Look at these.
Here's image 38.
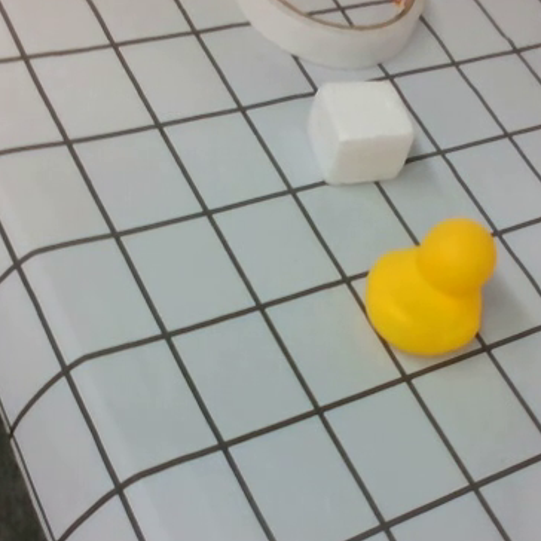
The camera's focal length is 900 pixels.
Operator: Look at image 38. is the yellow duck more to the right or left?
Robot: Right.
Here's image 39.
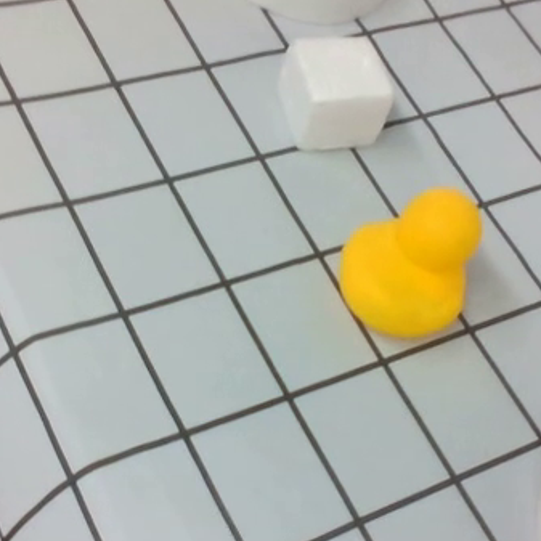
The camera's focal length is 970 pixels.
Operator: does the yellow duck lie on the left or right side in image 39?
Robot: Right.
